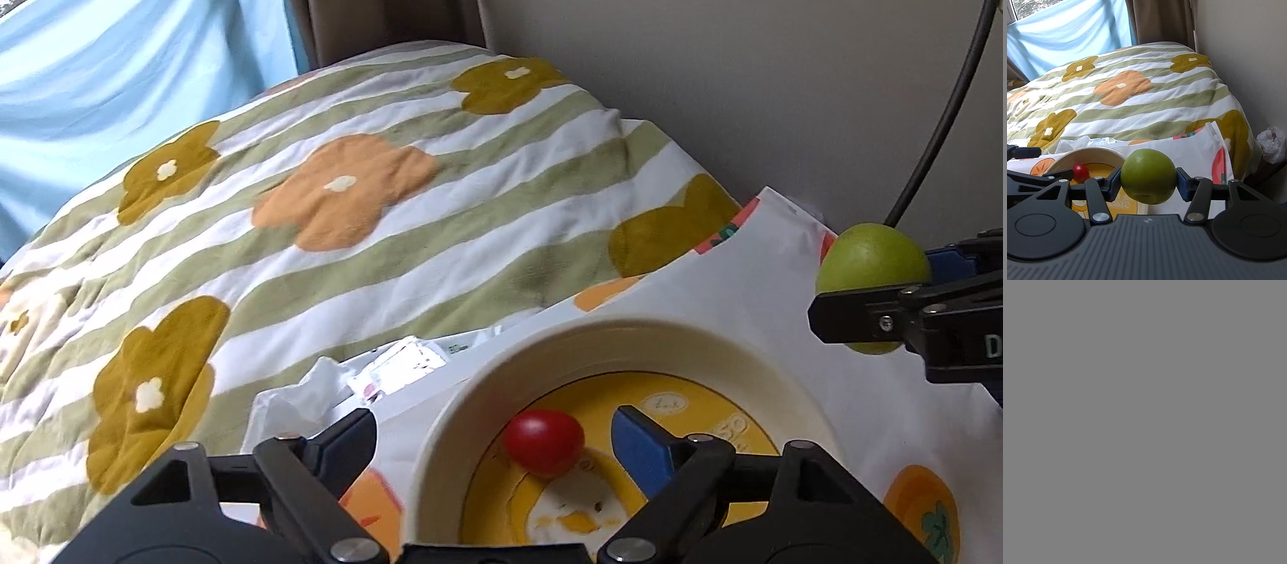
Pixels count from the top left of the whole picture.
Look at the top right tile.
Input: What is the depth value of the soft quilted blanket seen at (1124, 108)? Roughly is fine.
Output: ~66 cm
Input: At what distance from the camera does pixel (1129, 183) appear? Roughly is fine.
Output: ~12 cm
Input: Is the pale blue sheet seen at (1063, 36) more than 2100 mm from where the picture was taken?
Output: No
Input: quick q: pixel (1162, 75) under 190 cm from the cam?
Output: Yes
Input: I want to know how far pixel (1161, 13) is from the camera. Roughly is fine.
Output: ~96 cm
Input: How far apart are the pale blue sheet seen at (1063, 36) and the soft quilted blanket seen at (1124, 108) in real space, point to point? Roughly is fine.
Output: ~113 cm
